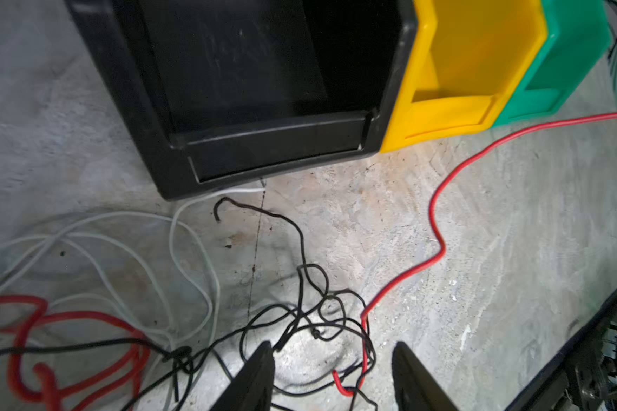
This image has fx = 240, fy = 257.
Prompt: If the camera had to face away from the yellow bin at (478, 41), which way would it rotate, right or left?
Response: left

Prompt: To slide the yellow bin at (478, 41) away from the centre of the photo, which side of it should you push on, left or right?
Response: left

